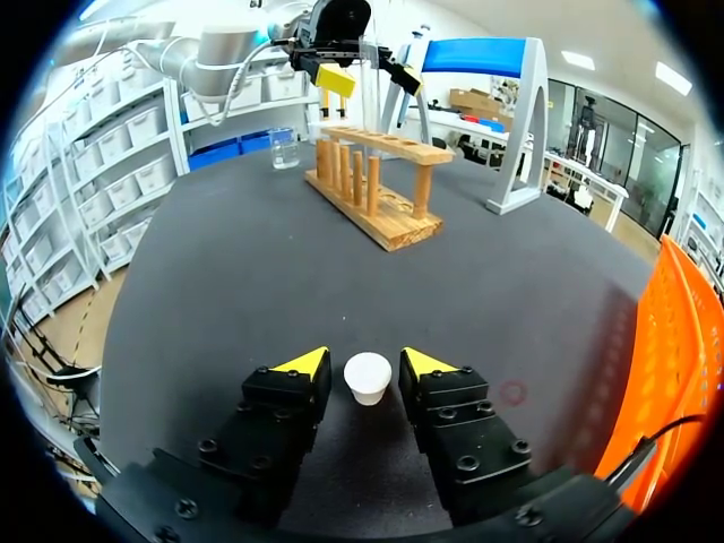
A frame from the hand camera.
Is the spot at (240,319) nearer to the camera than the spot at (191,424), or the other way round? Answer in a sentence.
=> The spot at (191,424) and the spot at (240,319) differ in depth, and the closer of them is the spot at (191,424).
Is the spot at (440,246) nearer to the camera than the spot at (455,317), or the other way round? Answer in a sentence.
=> The spot at (455,317) and the spot at (440,246) differ in depth, and the closer of them is the spot at (455,317).
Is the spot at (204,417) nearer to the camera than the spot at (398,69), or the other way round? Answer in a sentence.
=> The spot at (398,69) and the spot at (204,417) differ in depth, and the closer of them is the spot at (204,417).
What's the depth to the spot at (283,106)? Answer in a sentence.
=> Seen from the camera, the spot at (283,106) lies at a depth of 73.3 inches.
